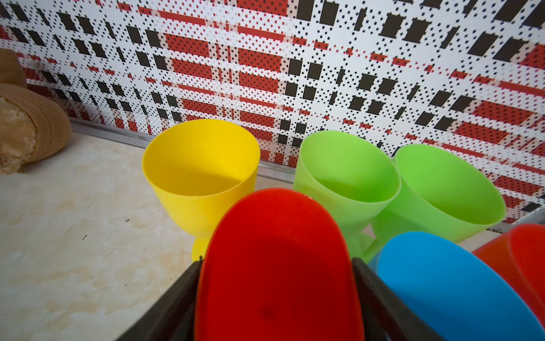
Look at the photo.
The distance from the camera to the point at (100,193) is 11.6 inches.
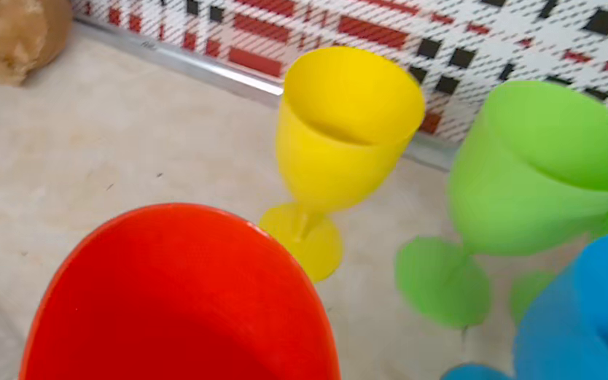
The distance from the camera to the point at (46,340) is 3.5 inches.
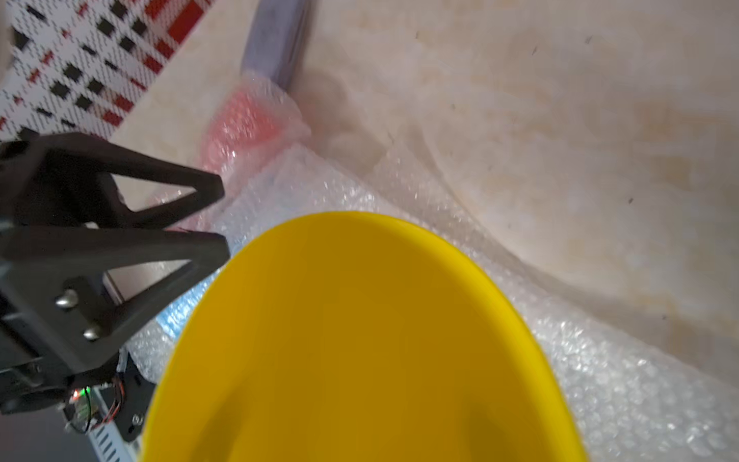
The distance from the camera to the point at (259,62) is 16.4 inches.
